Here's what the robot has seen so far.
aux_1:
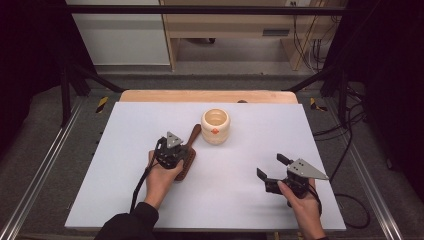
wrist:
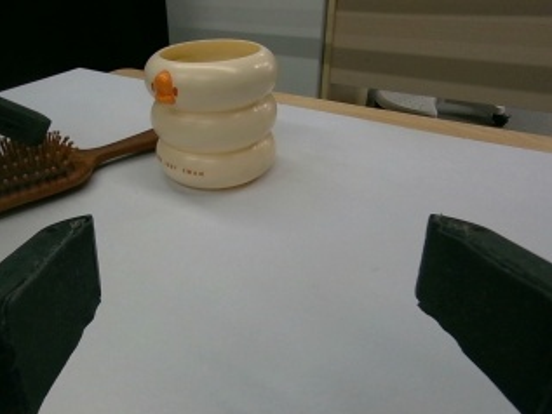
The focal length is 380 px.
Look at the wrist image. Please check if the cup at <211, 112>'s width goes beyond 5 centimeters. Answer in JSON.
{"answer": true}
